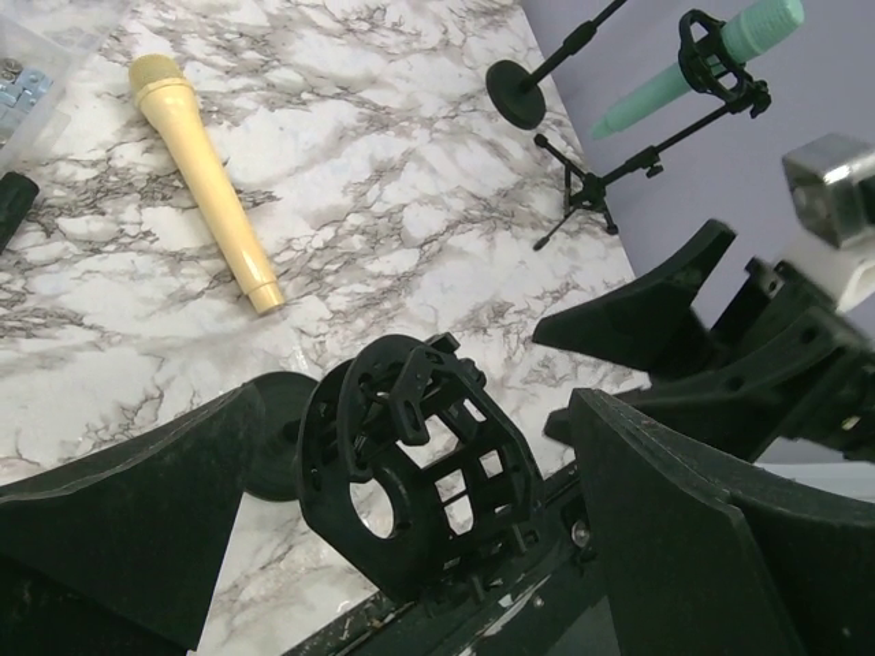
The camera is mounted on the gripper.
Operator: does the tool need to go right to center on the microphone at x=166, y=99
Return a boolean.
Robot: false
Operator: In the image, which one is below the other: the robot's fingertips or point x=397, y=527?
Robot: point x=397, y=527
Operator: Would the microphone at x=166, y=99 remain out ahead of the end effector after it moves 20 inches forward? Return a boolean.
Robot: false
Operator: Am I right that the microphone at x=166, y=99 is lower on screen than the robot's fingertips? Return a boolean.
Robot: false
